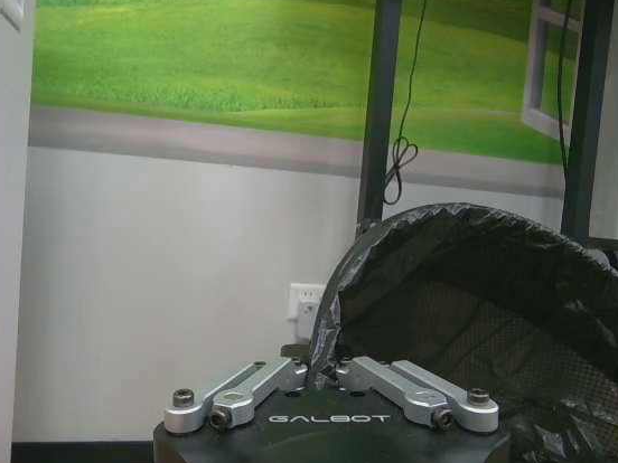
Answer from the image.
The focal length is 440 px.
What is the distance between the camera and the spot at pixel column 123, row 377?
Answer:
94.2 centimeters
What's nearer the camera in this picture, the spot at pixel column 9, row 309 or the spot at pixel column 540, row 27?
Answer:
the spot at pixel column 9, row 309
Which is closer: the spot at pixel column 71, row 161, the spot at pixel column 554, row 205?
Answer:
the spot at pixel column 71, row 161
what is distance of the spot at pixel column 290, row 331 to the camera
Answer:
102.1 centimeters
Please tell me the depth of the spot at pixel column 346, row 120 as seen from the camera.
Answer:
104.3 centimeters
Measure how far the spot at pixel column 554, row 205 and the spot at pixel column 540, row 27 are from each other.
Answer:
45.3 centimeters
What is the Euclidean distance between the spot at pixel column 123, row 377 and the spot at pixel column 71, row 161?
Answer:
48.1 centimeters
Give the 3D distance separating the spot at pixel column 346, row 120 and the spot at pixel column 9, row 309.
Answer:
77.1 centimeters
